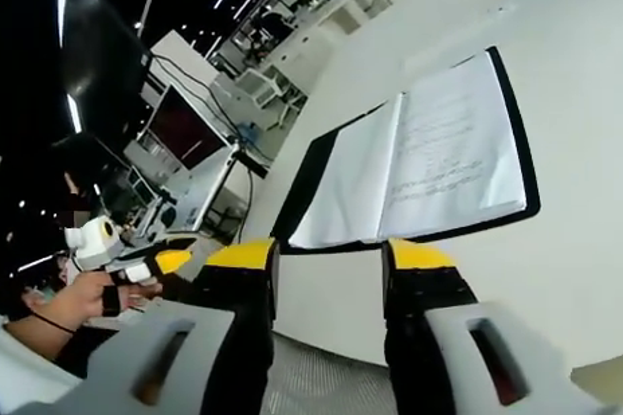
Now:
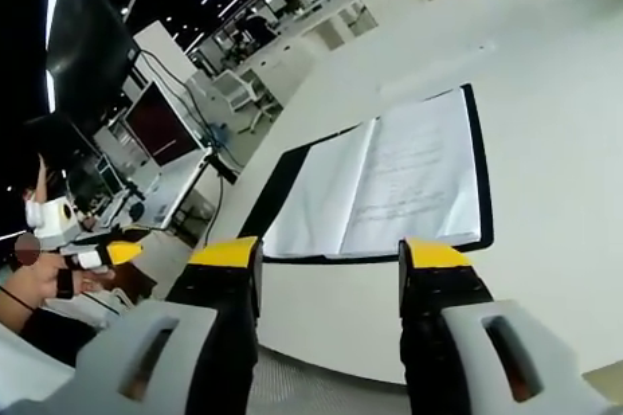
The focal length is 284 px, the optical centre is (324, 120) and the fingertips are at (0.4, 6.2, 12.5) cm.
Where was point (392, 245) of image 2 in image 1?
[432, 222]
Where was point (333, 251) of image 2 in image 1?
[371, 236]
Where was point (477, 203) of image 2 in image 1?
[518, 168]
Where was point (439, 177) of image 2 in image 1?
[476, 145]
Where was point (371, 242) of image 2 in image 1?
[410, 222]
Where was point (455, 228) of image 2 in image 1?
[499, 198]
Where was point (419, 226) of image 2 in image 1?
[460, 199]
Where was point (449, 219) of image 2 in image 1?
[491, 188]
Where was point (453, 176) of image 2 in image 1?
[490, 142]
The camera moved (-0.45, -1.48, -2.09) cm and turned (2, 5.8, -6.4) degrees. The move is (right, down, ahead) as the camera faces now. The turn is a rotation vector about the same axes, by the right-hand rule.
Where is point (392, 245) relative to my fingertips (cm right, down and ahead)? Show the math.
Same point in image 1: (432, 222)
Lens distortion: too large to triangulate
Estimated depth ~ 30.7 cm
Right of the camera ~ 8.1 cm
Down from the camera ~ 14.8 cm
From the fingertips = (right, down, depth) - fingertips = (8.1, 14.8, 30.7) - (0.4, 6.2, 12.5) = (7.7, 8.6, 18.2) cm
Between the fingers? no
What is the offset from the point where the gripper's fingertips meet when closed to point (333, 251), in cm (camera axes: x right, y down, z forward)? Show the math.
Same point in image 1: (371, 236)
Lens distortion: small
Corrected for the turn = (371, 236) rotated by (-2, -5.8, 6.4) degrees = (329, 250)
Parallax in x = 329 - 333 = -4 px, too small to triangulate
Estimated depth ~ 35.6 cm
Right of the camera ~ 1.2 cm
Down from the camera ~ 17.9 cm
From the fingertips = (right, down, depth) - fingertips = (1.2, 17.9, 35.6) - (0.4, 6.2, 12.5) = (0.8, 11.7, 23.1) cm
Between the fingers? no
